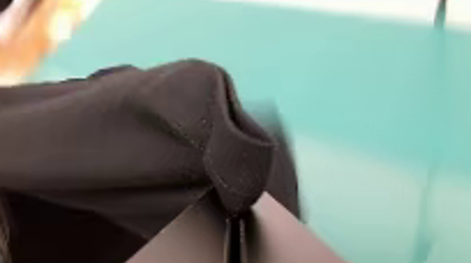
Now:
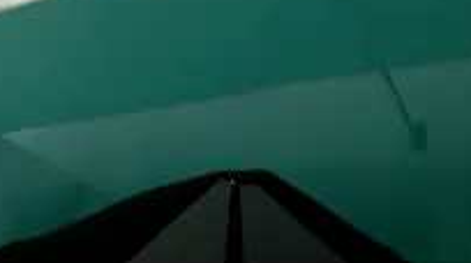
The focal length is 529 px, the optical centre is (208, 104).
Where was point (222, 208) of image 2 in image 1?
on the gripper
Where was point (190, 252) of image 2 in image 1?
on the gripper
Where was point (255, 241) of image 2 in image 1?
on the gripper
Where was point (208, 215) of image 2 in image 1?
on the gripper
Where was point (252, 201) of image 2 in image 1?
on the gripper
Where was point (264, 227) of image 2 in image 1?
on the gripper
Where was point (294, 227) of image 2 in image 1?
on the gripper
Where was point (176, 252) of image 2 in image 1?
on the gripper
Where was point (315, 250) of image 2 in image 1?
on the gripper
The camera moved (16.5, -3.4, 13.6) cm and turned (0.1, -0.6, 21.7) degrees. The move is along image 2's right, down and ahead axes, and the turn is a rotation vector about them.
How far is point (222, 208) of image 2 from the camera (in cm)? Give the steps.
Match in image 1: it moves with the camera, so can't triangulate
Estimated depth ≈ 14.0 cm
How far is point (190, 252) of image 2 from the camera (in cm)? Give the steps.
Match in image 1: it moves with the camera, so can't triangulate
Estimated depth ≈ 11.3 cm
